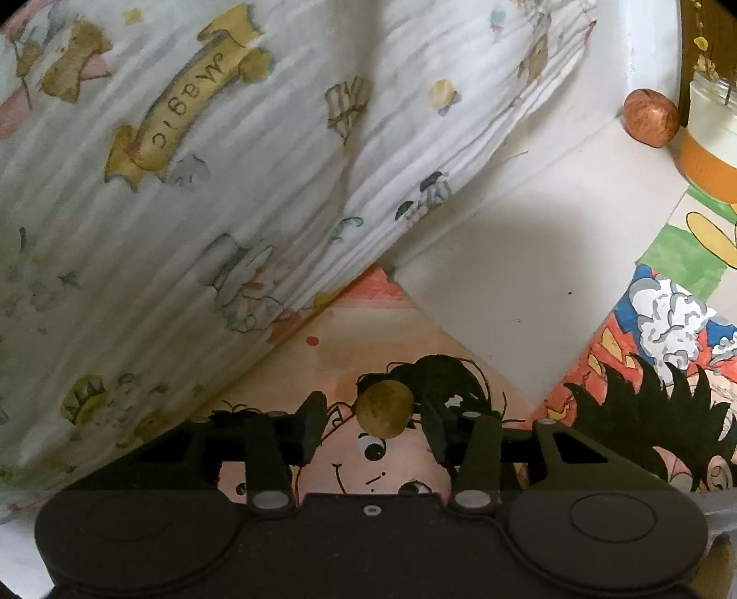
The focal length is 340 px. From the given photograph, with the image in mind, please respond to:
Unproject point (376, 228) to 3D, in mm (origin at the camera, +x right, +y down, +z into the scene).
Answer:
(2, -46, 174)

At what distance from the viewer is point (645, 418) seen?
129mm

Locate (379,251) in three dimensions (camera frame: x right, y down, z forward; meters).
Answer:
(0.004, -0.036, 0.182)

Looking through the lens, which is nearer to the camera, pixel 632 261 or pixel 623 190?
pixel 632 261

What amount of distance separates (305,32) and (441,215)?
161 mm

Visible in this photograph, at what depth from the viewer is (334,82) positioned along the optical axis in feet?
0.358

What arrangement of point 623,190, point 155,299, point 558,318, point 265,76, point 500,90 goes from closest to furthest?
point 265,76, point 155,299, point 500,90, point 558,318, point 623,190

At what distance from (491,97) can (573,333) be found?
13.6 centimetres

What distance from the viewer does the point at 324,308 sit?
0.210 meters

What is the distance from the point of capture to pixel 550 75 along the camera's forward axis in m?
0.154

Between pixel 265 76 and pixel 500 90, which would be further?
pixel 500 90

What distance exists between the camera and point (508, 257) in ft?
0.686

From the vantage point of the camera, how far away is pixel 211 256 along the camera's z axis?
0.127 metres

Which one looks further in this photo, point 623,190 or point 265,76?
point 623,190

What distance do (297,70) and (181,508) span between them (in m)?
0.132

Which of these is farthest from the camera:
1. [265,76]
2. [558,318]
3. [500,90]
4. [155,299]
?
[558,318]

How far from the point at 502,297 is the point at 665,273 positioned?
0.398ft

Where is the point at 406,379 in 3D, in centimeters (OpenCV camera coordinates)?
(1.8, 3.4, 18.5)

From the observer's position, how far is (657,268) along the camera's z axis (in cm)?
16.8

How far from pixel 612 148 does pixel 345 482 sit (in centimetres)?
35.7

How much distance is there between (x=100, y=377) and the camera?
0.403ft

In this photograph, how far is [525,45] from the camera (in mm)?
126

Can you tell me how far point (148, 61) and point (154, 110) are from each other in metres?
0.018
